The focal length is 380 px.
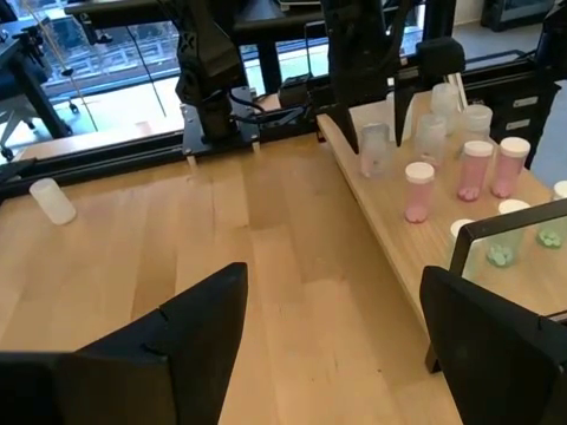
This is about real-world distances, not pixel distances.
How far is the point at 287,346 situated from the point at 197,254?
175 mm

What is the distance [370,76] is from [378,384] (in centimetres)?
26.4

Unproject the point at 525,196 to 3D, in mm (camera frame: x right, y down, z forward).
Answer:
(260, -17, 398)

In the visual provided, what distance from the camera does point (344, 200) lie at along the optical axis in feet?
1.676

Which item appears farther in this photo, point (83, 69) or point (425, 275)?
point (83, 69)

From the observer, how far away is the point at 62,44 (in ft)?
7.800

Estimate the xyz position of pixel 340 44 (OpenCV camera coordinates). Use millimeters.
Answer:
(54, -157, 355)

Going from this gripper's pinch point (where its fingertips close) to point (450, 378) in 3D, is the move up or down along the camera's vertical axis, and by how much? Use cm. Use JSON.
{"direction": "down", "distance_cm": 1.9}

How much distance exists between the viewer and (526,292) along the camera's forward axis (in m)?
0.316

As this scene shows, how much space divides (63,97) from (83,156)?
2.500 m

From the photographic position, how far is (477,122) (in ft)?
1.383

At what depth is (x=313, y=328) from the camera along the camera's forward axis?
37.4 centimetres

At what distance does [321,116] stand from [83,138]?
0.459 metres

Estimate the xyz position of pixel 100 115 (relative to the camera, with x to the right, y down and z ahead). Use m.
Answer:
(-1.215, -0.649, 2.601)

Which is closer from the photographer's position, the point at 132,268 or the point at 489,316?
the point at 489,316

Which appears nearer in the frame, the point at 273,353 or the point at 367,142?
the point at 273,353

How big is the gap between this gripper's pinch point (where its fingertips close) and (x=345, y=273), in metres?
0.319

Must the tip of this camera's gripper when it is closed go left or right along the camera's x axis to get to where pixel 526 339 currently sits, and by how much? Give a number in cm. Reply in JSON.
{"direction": "right", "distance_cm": 2.5}

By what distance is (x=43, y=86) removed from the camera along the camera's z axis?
221.3cm

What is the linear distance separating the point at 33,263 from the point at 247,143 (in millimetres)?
344

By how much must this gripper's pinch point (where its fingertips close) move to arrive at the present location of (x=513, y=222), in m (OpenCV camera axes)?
(0.109, -0.015, 0.092)

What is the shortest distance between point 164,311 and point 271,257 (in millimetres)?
380

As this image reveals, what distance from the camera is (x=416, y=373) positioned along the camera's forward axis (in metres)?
0.325

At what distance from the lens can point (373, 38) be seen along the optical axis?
34.7 cm

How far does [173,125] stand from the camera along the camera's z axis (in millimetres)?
715

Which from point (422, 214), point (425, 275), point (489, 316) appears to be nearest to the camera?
point (489, 316)

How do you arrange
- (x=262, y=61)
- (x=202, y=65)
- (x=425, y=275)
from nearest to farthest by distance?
(x=425, y=275)
(x=202, y=65)
(x=262, y=61)
